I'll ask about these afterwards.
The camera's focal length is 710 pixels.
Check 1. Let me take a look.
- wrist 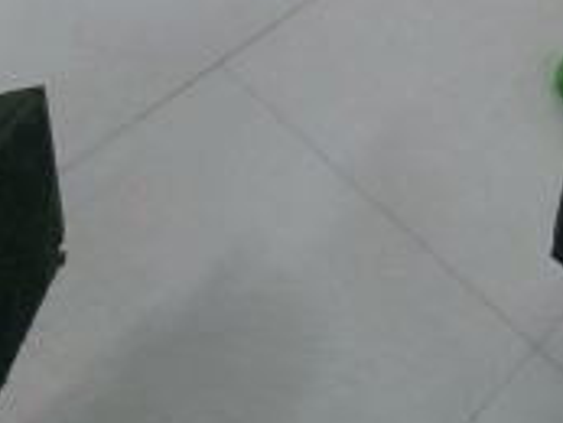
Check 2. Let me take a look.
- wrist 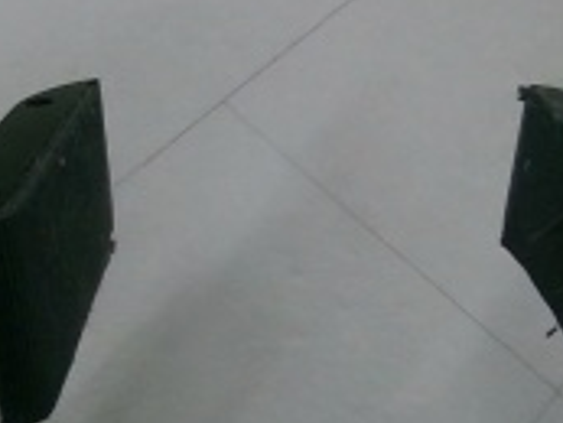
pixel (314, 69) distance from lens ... 16.7 cm
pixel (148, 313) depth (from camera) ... 13.8 cm
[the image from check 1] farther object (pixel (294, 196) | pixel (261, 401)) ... Pixel (294, 196)
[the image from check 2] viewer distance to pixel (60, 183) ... 9.0 cm
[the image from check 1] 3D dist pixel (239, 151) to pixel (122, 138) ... 2.6 cm
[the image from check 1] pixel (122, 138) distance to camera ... 15.4 cm
